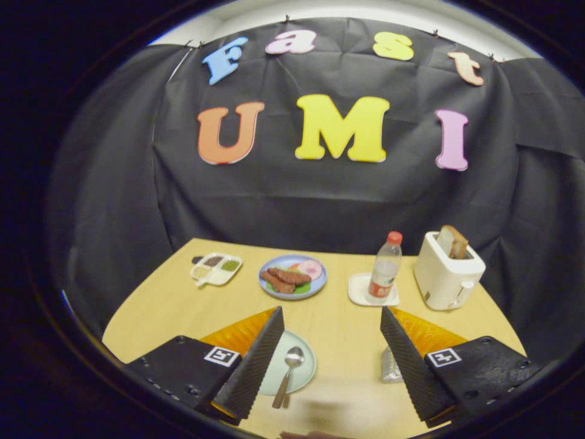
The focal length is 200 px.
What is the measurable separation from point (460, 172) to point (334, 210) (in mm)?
565

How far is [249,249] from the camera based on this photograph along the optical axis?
0.746 m

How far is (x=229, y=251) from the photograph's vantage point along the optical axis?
29.07 inches

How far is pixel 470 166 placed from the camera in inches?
20.57

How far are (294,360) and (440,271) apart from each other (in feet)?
1.304

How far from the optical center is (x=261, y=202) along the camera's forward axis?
802 mm

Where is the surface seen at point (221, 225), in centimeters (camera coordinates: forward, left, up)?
(88.3, 33.8, -3.2)

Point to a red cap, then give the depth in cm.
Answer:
[395, 238], 34.8 cm

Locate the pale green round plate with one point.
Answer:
(302, 371)

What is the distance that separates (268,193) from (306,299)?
0.487m

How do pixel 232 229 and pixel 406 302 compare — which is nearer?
pixel 406 302

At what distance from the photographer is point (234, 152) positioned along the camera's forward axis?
0.751 meters

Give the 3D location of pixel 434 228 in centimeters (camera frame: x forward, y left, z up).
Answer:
(66.5, -58.5, -4.0)

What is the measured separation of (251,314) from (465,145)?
100.7cm

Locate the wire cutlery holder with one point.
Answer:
[391,366]

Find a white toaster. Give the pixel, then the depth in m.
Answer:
(446, 271), 0.315 m

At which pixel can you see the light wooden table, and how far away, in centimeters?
[342, 322], 39.2 centimeters

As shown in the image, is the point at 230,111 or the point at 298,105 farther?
the point at 230,111

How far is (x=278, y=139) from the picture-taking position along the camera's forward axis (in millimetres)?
701

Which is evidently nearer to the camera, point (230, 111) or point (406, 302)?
point (406, 302)

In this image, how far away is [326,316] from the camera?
419 mm

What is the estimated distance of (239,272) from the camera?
2.014ft
